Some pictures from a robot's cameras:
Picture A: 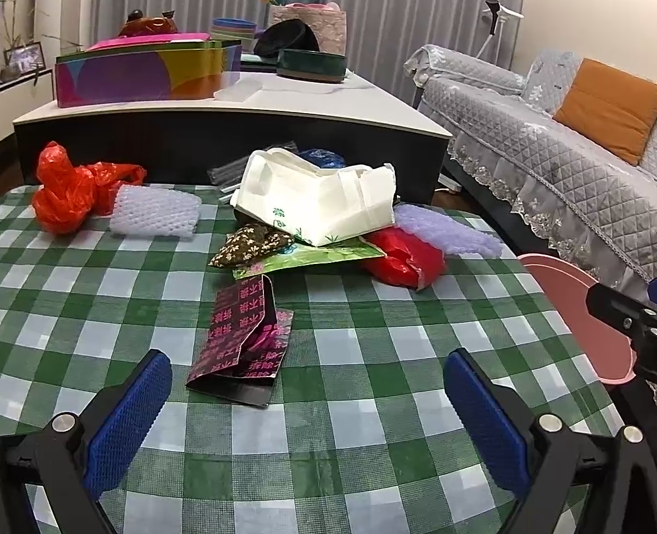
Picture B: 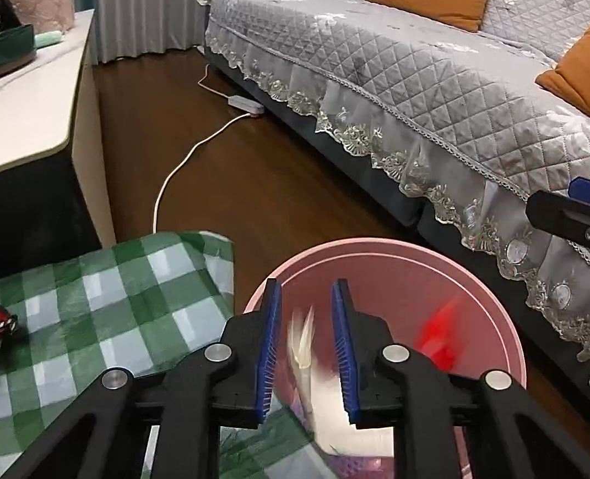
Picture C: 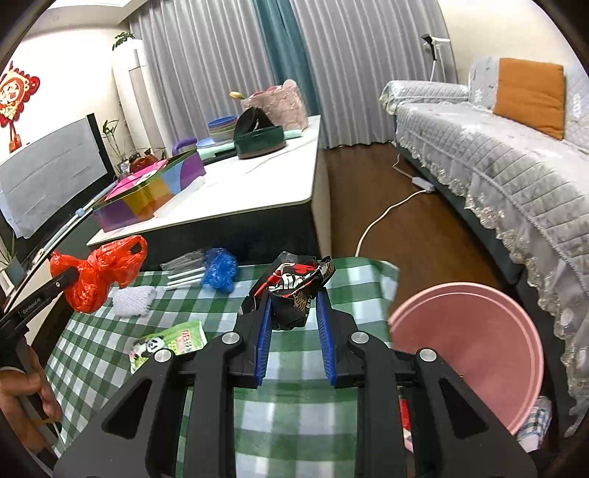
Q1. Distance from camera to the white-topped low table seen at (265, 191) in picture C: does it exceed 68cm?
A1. No.

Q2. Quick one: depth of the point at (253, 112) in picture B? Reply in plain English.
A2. The point at (253, 112) in picture B lies at roughly 109.1cm from the camera.

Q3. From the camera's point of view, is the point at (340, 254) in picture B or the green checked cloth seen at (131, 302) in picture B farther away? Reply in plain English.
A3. When the green checked cloth seen at (131, 302) in picture B and the point at (340, 254) in picture B are compared by camera distance, the farther is the point at (340, 254) in picture B.

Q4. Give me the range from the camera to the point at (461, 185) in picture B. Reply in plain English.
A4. The camera's distance to the point at (461, 185) in picture B comes out to 51.1cm.

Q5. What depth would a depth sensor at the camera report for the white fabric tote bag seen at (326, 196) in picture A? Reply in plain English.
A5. Along the camera's viewing axis, the white fabric tote bag seen at (326, 196) in picture A is 31.1cm out.

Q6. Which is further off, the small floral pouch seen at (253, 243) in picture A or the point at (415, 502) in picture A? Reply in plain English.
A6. When the small floral pouch seen at (253, 243) in picture A and the point at (415, 502) in picture A are compared by camera distance, the farther is the small floral pouch seen at (253, 243) in picture A.

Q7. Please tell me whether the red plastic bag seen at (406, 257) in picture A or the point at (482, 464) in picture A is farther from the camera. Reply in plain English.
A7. Out of the red plastic bag seen at (406, 257) in picture A and the point at (482, 464) in picture A, the one further from the camera is the red plastic bag seen at (406, 257) in picture A.

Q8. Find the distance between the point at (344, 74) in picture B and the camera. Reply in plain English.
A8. The camera is separated from the point at (344, 74) in picture B by 65.9cm.

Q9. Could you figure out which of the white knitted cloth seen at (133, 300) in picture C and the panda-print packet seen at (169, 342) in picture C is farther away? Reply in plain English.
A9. Checking the white knitted cloth seen at (133, 300) in picture C against the panda-print packet seen at (169, 342) in picture C, the farther from the camera turns out to be the white knitted cloth.

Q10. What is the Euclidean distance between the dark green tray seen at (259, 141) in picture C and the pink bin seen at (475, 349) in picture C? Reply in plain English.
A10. Going straight from the dark green tray seen at (259, 141) in picture C to the pink bin seen at (475, 349) in picture C covers 64.7cm.

